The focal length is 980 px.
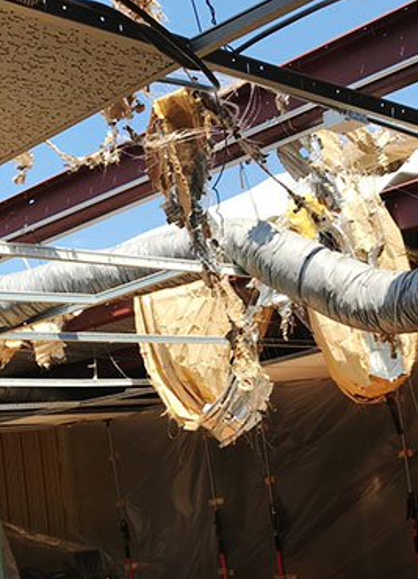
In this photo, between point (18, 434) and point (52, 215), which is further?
point (18, 434)

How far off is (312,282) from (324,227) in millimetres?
525

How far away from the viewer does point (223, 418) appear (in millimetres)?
4593

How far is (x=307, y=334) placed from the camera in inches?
243

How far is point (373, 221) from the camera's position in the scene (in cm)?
398

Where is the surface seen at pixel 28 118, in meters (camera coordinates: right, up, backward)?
(-0.34, 0.32, -1.89)

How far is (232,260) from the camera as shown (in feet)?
11.9

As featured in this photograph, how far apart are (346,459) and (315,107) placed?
492 centimetres

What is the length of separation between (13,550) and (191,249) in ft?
21.5

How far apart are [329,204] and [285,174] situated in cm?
62

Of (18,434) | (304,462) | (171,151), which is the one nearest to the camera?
(171,151)

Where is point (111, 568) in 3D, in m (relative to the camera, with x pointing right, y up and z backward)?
(-0.94, -2.72, -9.26)

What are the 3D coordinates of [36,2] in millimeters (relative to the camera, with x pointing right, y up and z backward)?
(-259, 428, -1517)

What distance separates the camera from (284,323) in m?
4.22

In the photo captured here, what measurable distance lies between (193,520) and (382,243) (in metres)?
5.17

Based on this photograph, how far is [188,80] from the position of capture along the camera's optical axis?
2.04 metres

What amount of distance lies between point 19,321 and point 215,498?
463 cm

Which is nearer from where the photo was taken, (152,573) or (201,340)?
(201,340)

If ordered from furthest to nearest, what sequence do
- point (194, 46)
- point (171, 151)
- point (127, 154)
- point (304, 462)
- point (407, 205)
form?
point (304, 462)
point (407, 205)
point (127, 154)
point (171, 151)
point (194, 46)

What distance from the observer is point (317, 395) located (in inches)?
305

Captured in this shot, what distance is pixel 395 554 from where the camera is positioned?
7175 millimetres

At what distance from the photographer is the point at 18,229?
4.22 metres

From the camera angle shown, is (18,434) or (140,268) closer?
(140,268)
